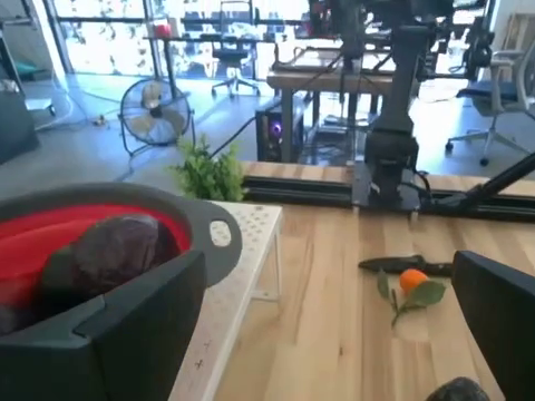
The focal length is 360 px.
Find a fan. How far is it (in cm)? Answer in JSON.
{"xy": [156, 111], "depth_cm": 300.3}
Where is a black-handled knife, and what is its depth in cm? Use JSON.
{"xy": [394, 265], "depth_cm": 52.6}
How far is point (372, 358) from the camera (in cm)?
39.9
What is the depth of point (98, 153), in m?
3.032
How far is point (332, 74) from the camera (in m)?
1.834
